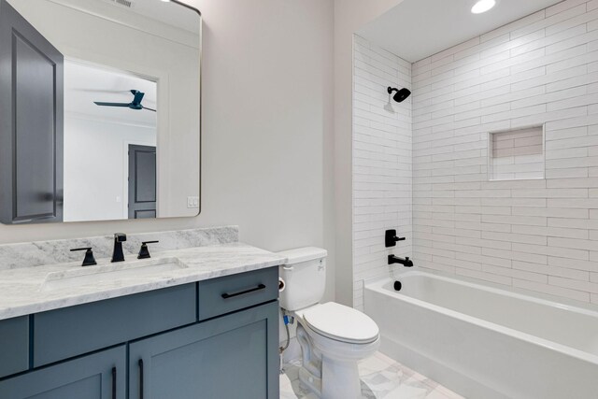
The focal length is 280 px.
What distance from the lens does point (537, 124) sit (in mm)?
1946

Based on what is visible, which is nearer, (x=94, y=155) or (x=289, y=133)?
(x=94, y=155)

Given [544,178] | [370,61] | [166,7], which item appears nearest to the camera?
[166,7]

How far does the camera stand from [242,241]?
5.86 ft

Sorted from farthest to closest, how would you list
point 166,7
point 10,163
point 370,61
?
point 370,61 → point 166,7 → point 10,163

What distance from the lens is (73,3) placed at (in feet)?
4.13

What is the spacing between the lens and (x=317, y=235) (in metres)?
2.19

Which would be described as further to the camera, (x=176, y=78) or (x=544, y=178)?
(x=544, y=178)

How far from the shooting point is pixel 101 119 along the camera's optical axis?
131cm

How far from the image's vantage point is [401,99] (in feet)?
7.89

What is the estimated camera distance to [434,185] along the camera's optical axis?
2.53m

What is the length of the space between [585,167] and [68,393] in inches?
107

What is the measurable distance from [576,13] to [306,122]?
1.83m

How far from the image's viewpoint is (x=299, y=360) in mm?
2045

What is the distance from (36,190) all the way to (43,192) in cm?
2

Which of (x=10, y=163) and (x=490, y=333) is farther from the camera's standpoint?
(x=490, y=333)

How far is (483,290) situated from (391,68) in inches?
77.3

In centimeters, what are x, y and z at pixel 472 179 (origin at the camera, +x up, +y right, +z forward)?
(16, 140, 228)

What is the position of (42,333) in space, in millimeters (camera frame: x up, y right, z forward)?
(-369, -707, 781)

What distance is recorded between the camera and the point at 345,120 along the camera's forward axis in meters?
2.23

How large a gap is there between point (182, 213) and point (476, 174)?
7.17 feet

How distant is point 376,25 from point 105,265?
7.43 ft

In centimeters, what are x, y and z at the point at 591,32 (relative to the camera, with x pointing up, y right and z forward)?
(103, 180, 174)
